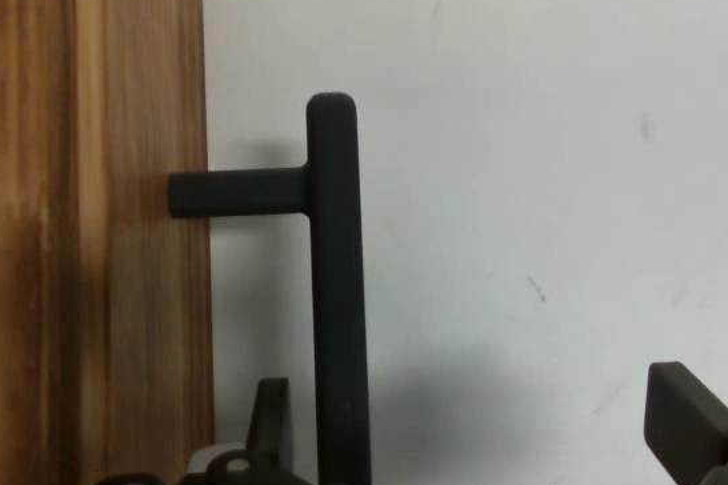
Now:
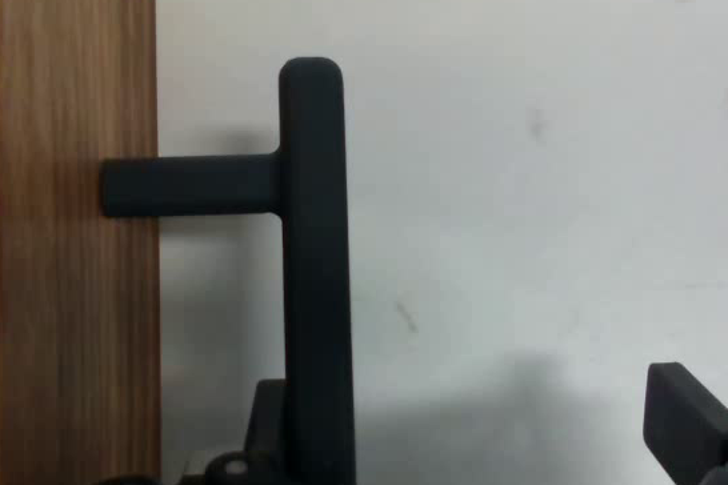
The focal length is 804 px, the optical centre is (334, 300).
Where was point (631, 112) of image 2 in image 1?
out of view
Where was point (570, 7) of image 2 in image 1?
[675, 25]
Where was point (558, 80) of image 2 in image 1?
[666, 87]
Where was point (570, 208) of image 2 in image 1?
[678, 195]
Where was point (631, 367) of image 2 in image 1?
out of view
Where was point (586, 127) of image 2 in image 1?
[690, 126]
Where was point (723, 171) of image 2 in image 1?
out of view
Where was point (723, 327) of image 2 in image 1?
out of view
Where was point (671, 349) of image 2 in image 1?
out of view
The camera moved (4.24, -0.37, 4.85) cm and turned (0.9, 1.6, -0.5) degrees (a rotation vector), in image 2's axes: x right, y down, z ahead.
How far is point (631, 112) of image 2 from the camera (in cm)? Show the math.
Match in image 1: out of view, so can't triangulate
Depth: about 23.7 cm
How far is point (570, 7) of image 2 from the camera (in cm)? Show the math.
Match in image 1: (675, 25)
Lens distortion: small
Corrected for the turn = (675, 25) rotated by (-0.9, -1.6, 0.5) degrees = (649, 45)
Shift in x = 649 - 570 = 79 px
Pixels from centre = 649 - 334 = 315 px
Depth = (focal length * move right - pixels from centre * move ahead) / shift = (804 * 4.24 - 315 * 4.85) / 79 = (3408.96 - 1527.75) / 79 = 1881.21 / 79 = 23.8 cm
